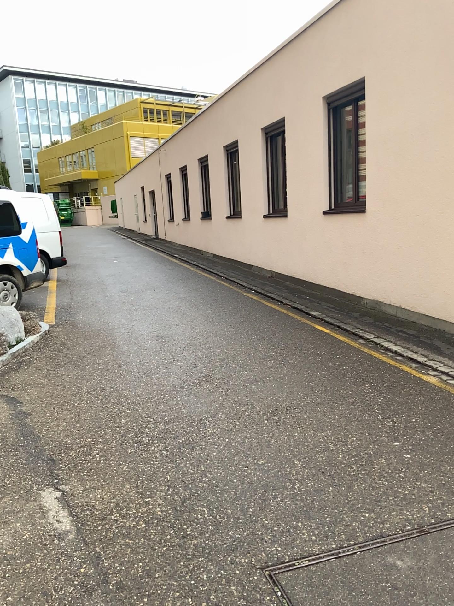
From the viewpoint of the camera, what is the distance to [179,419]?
12.0 ft

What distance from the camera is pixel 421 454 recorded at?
3.11 metres

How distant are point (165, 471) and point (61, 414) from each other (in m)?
1.20

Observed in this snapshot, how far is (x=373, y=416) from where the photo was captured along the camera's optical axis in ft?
12.0

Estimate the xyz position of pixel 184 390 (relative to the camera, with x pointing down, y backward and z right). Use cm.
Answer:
(79, -421, -35)

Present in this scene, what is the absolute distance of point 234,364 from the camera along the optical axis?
4.81m

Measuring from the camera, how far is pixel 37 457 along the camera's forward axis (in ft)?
10.3

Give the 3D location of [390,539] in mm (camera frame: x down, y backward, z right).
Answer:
(1126, -2330, 761)

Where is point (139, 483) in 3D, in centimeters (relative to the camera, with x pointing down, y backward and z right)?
(105, -284, -49)

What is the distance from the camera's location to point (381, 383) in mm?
4344

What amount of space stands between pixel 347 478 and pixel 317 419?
2.63 ft

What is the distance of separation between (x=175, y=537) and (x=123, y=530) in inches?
10.4

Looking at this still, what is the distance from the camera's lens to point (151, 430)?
11.4 feet

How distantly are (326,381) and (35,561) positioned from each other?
2.78m

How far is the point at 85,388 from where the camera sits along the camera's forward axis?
429 centimetres

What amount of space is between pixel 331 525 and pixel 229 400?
5.46 feet

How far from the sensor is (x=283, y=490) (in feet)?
9.02
